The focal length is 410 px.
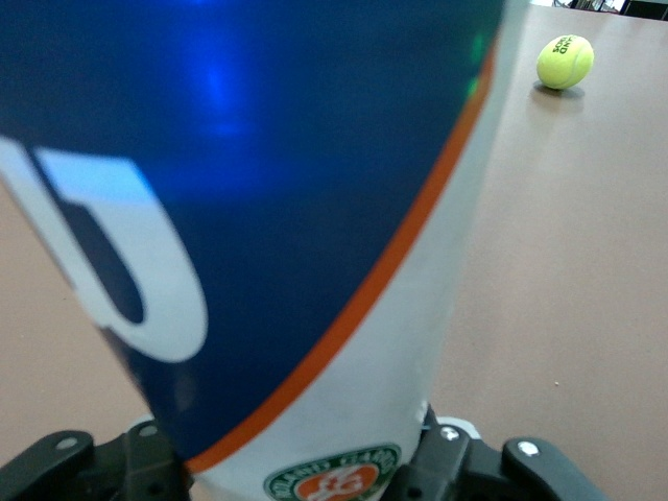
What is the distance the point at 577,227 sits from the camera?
0.349 m

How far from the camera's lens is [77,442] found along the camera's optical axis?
0.105 meters

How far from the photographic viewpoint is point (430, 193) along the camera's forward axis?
5.0 centimetres

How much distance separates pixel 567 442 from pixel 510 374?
4.4 centimetres

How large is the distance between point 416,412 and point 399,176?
71mm

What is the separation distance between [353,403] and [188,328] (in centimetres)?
3.1

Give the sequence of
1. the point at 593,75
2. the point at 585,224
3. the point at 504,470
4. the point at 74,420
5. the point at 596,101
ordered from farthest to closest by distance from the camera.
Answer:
the point at 593,75
the point at 596,101
the point at 585,224
the point at 74,420
the point at 504,470

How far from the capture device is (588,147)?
0.456 metres

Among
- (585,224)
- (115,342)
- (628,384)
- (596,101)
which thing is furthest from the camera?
(596,101)

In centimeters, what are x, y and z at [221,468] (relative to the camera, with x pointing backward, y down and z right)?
(-8.3, 4.4, -2.4)

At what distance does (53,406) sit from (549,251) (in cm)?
35.2

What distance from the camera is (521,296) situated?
287 millimetres

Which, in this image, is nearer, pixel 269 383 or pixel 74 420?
pixel 269 383

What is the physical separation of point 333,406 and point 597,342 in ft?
0.847

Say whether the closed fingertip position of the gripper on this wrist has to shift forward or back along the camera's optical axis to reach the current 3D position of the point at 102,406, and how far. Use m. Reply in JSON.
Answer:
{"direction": "forward", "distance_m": 0.054}

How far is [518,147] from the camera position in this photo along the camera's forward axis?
448mm

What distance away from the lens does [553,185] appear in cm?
39.5

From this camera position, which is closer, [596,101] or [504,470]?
[504,470]

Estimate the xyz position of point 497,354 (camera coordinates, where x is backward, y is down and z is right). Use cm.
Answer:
(-25.1, 6.2, 10.0)

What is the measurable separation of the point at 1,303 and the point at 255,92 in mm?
317

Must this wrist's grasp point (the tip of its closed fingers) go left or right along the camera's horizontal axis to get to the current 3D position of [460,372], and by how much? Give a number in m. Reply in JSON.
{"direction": "right", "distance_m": 0.084}

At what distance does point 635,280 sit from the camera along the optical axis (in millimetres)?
303

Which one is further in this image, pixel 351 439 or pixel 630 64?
pixel 630 64

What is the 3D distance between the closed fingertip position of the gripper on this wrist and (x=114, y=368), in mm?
140

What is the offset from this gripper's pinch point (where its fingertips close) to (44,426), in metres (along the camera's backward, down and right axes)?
(-0.045, 0.027, -0.143)

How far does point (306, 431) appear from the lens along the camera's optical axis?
70 mm

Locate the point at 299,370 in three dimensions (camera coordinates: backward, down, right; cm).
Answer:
(-6.1, 1.7, -0.6)
